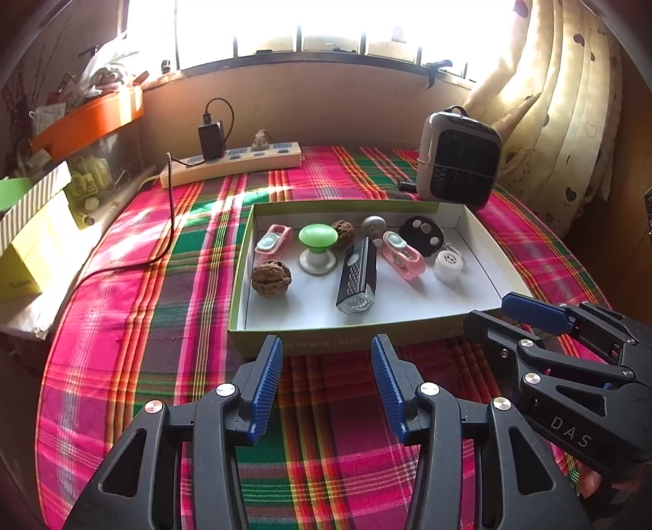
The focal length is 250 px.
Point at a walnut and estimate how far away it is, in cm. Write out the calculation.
Location: (270, 278)
Edges: (251, 278), (291, 278)
Size in pixels = 291 - 251 = 40 px
Physical size ≈ 3.1 cm
Depth = focal length · physical size / size in pixels = 250 · 3.1 / 40 = 19.4 cm
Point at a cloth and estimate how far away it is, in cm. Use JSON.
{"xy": [137, 337], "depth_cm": 16.5}
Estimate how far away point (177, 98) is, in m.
0.383
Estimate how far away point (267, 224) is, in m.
0.253
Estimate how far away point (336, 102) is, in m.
0.461
